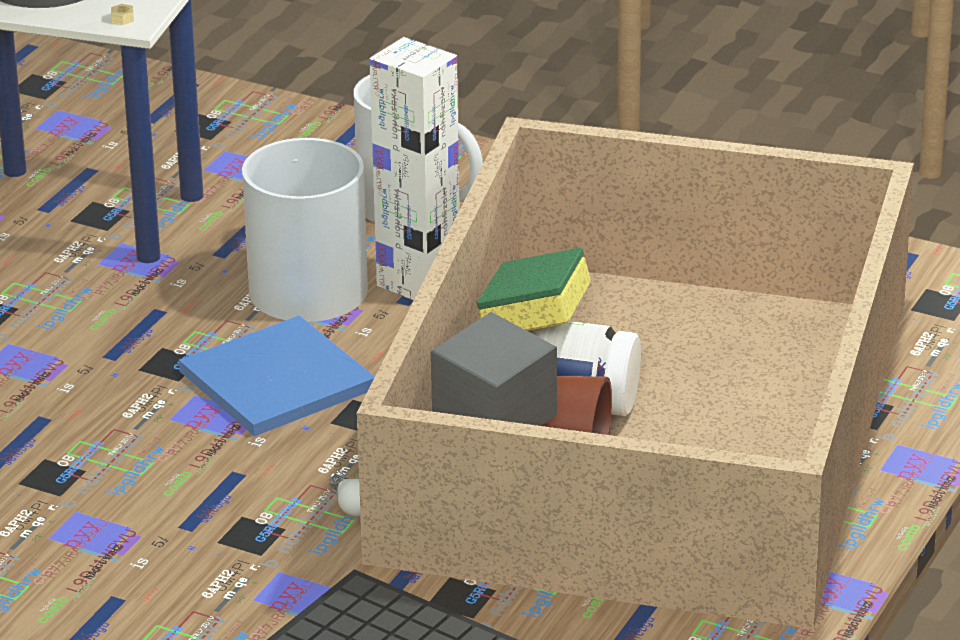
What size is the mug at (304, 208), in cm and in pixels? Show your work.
True size ≈ 13.7 cm
Edge pixels: (301, 138), (309, 321)
Size in pixels = √((309 - 301)² + (321 - 138)²) = 183 px
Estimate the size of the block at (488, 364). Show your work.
True size ≈ 8.4 cm
Edge pixels: (431, 357), (556, 374)
Size in pixels = √((556 - 431)² + (374 - 357)²) = 126 px
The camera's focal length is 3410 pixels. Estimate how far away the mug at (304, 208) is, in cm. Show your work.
Depth = focal length · true size / size in pixels = 3410 · 13.7 / 183 = 255.3 cm
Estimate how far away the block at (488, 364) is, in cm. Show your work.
Depth = focal length · true size / size in pixels = 3410 · 8.4 / 126 = 227.3 cm
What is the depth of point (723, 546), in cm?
216.2
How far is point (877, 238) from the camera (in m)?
2.353
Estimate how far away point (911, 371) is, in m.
2.430
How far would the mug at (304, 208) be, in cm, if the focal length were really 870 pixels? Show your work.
Depth = focal length · true size / size in pixels = 870 · 13.7 / 183 = 65.1 cm
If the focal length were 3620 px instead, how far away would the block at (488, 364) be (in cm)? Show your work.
Depth = focal length · true size / size in pixels = 3620 · 8.4 / 126 = 241.3 cm
